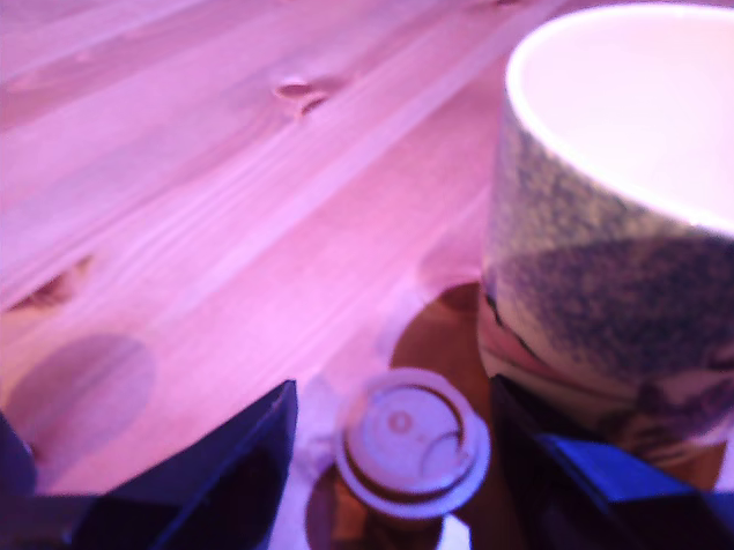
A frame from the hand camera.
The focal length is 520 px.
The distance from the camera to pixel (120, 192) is 20 cm.
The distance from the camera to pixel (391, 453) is 10 cm.
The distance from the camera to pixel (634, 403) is 10 cm.
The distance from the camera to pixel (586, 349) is 10 cm.
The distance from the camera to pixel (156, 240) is 18 cm.
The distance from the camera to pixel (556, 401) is 12 cm.
